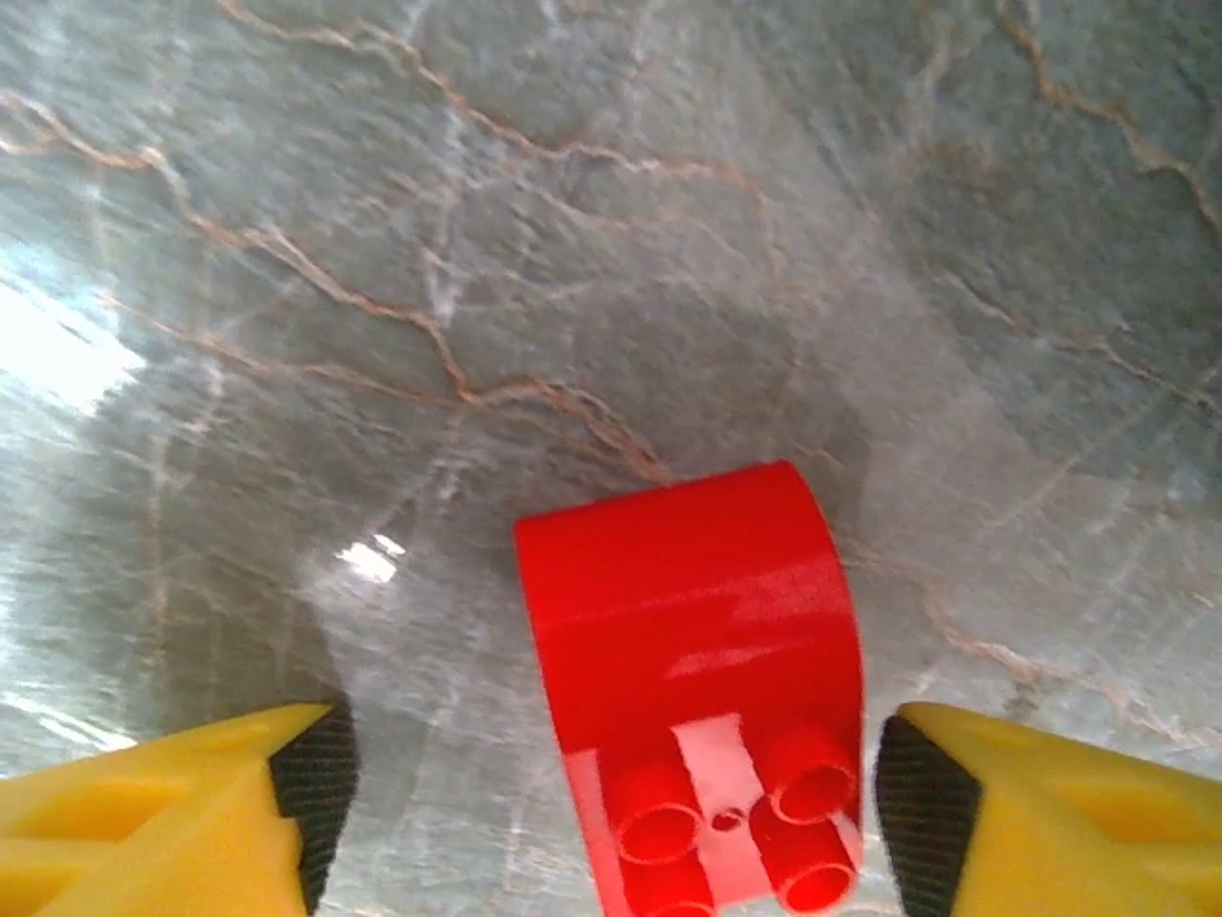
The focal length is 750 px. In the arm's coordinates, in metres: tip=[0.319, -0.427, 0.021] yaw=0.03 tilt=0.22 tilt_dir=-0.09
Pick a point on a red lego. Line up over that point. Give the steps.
Red lego: pixel (697, 688)
Spot straight below the gripper: (611, 738)
Error right in the picture ≈ 0.007 m
Error up in the picture ≈ 0.021 m
Picture right, in the arm's axes = (cos(yaw), sin(yaw)) = (cos(0.03), sin(0.03)) = (1.000, 0.030)
Picture up, in the arm's axes = (-sin(yaw), cos(yaw)) = (-0.030, 1.000)
Move = error right × picture right + error up × picture up = 0.007 × (1.000, 0.030) + 0.021 × (-0.030, 1.000) = (0.006, 0.021) m
Target = tip + move = (0.319, -0.427) + (0.006, 0.021) = (0.325, -0.406) m
Length of the move = √(0.006² + 0.021²) = 0.022 m
Lined up before the move (within 0.02 m)? 0.022 ≥ 0.02, so no
